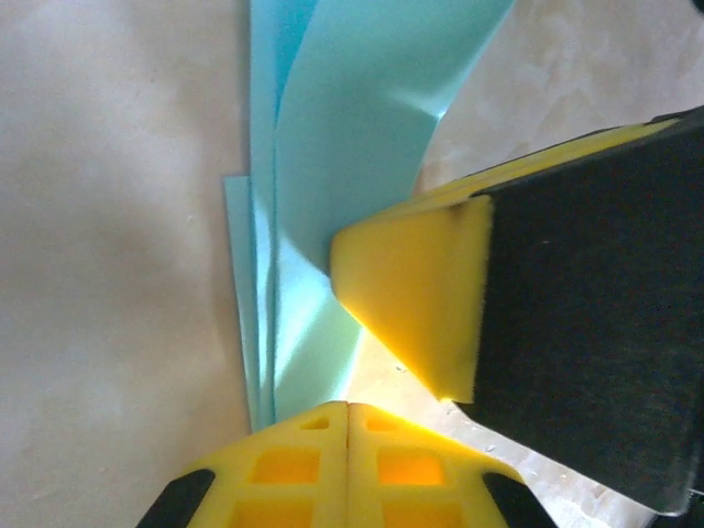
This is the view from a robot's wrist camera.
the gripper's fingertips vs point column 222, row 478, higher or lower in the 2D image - Higher.
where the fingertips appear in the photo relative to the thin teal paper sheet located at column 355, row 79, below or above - Below.
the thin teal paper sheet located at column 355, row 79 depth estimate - 3.6 in.
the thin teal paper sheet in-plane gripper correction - Right 0.1 in / up 2.7 in.
